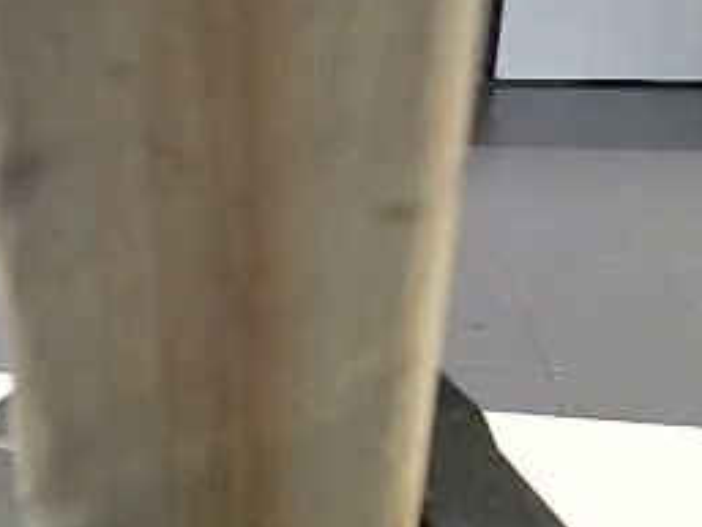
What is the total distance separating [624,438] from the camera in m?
0.493

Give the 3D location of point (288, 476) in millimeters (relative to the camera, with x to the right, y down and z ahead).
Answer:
(-4, 14, 54)

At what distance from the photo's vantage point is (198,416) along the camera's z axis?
0.052 meters

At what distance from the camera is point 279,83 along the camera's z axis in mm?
47

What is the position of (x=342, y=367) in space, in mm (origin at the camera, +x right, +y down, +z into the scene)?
(-1, 7, 53)

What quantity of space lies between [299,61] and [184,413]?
0.023 m

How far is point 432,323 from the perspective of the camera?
55 millimetres

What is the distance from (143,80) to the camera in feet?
0.149

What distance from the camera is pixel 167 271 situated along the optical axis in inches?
1.94

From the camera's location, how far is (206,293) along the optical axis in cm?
5.0

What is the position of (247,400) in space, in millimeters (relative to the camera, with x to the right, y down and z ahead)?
(-7, 9, 52)

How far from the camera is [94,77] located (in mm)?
45

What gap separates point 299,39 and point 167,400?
0.077 ft

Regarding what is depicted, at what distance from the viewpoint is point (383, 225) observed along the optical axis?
51 mm
